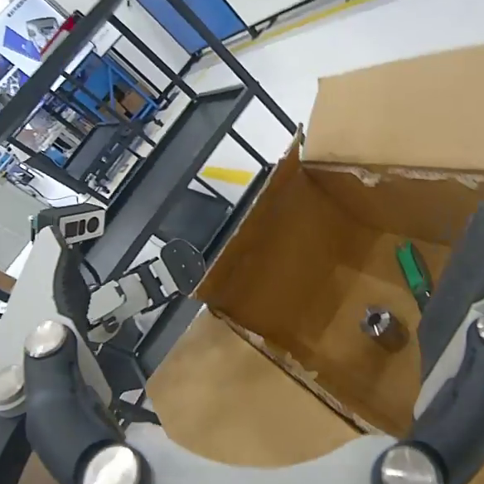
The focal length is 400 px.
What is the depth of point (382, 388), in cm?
45.2
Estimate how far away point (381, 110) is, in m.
0.463
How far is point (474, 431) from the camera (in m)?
0.064
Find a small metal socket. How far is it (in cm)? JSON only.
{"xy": [378, 324], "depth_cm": 46.8}
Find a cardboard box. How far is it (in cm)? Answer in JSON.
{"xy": [275, 376], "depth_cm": 36.1}
